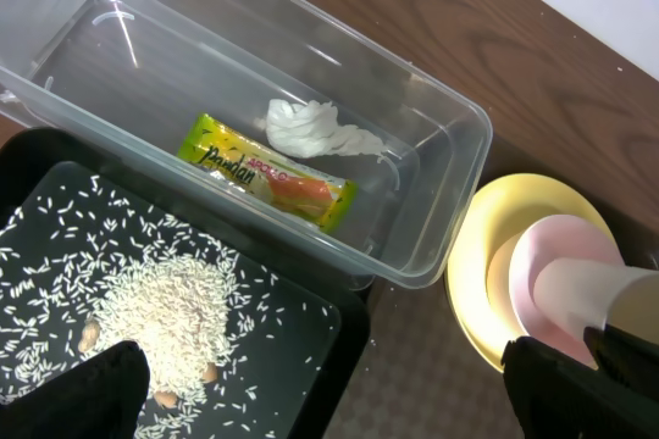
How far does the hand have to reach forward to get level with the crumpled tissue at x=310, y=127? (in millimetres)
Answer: Roughly 232 mm.
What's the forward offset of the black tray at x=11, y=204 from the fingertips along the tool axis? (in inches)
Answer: Roughly 7.1 in.
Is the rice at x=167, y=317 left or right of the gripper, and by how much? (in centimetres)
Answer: Left by 11.2 cm.
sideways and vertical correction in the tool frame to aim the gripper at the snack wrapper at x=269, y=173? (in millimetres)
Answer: Left by 42 mm, down by 31 mm.
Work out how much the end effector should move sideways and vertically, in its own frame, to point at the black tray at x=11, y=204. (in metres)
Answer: Left by 0.217 m, down by 0.038 m.
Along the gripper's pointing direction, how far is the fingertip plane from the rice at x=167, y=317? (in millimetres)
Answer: Roughly 154 mm.
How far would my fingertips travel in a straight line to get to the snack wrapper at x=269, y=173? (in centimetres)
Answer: Roughly 22.8 cm.
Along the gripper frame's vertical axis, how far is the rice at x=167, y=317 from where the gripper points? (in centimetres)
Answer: Down by 11.7 cm.
